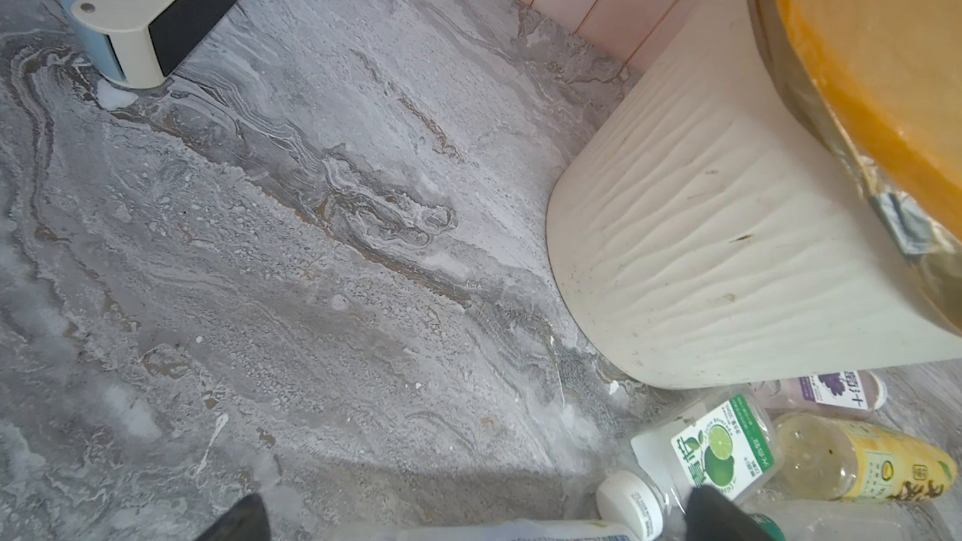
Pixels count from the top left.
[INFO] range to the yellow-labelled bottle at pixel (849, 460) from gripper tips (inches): 14.9
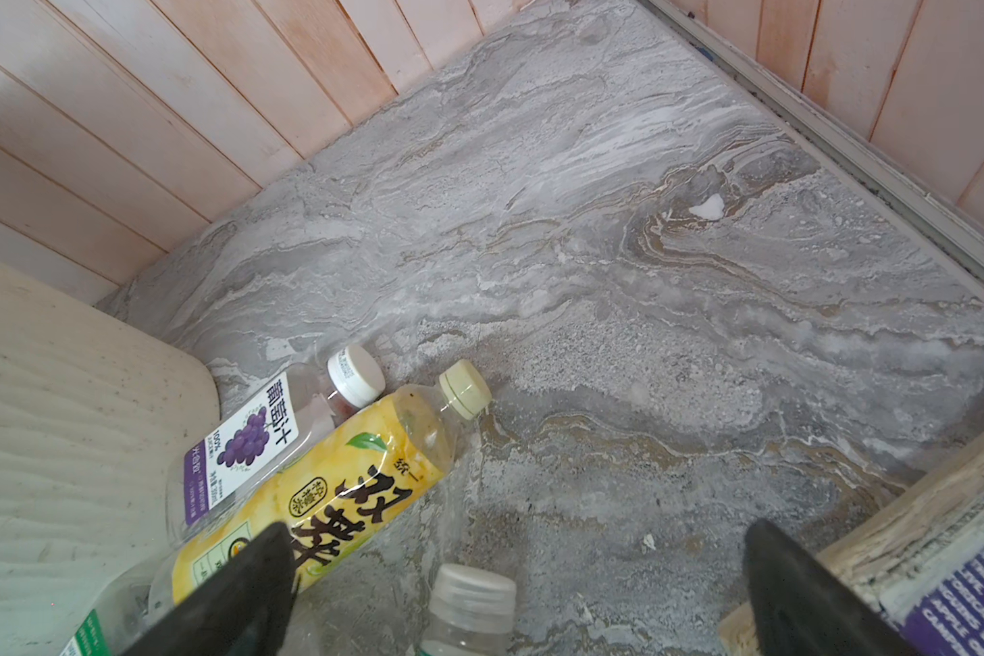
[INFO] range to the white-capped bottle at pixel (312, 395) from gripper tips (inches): 9.6
